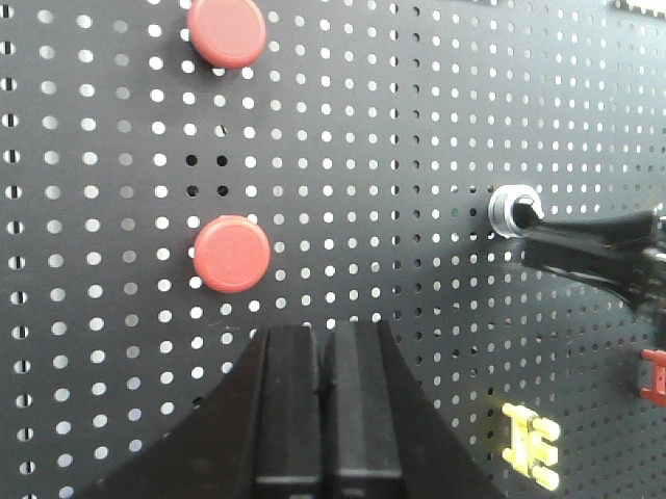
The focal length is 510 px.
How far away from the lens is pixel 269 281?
0.293 meters

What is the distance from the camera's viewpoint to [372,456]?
0.072 m

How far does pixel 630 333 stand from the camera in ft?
1.467

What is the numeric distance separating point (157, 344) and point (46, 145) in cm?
11.1

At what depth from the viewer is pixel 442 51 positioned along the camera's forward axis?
0.337 metres

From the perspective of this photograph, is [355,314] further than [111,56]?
Yes

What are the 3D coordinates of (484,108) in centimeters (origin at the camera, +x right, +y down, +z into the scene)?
(11.3, -8.2, 35.7)

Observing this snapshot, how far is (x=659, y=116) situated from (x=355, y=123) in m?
0.310

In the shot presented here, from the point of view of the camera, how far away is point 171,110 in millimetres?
263

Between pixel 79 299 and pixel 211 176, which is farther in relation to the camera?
pixel 211 176

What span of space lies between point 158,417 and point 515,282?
26.1 cm

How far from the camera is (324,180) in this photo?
11.96 inches

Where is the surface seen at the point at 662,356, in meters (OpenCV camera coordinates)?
(0.283, 0.107, 0.429)

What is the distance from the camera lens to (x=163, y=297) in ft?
0.877

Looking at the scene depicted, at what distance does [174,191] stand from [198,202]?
13mm

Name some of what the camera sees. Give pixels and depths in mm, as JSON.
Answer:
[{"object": "red bracket switch", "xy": [655, 377], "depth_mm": 440}, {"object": "toggle switch", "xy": [515, 208], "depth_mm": 347}]

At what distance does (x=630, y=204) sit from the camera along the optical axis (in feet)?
1.433
